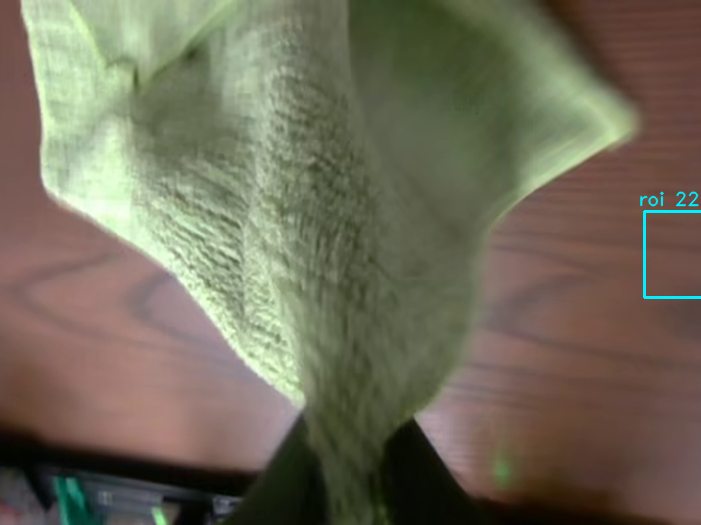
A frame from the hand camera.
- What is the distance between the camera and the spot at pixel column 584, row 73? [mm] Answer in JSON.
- {"result_mm": 202}
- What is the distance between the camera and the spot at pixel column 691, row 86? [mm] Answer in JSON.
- {"result_mm": 196}
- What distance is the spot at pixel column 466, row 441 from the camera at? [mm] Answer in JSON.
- {"result_mm": 319}
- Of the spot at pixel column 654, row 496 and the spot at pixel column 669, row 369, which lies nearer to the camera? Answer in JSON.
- {"result": "spot at pixel column 669, row 369"}
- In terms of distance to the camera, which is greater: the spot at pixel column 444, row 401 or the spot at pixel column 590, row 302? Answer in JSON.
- {"result": "spot at pixel column 444, row 401"}
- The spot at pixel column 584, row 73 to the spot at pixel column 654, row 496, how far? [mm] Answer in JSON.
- {"result_mm": 276}
